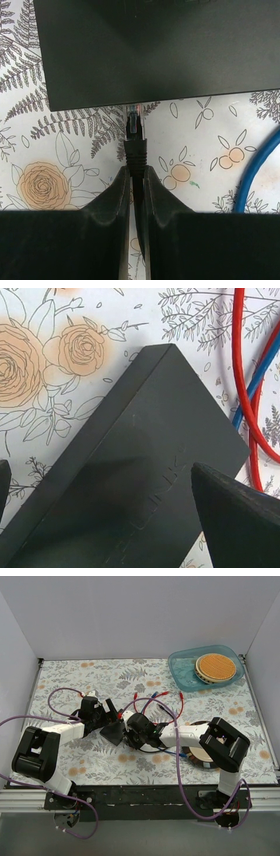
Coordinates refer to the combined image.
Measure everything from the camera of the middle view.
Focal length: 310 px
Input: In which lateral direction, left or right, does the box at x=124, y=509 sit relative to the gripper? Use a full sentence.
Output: For alignment with the box at x=124, y=509, the direction of travel is right.
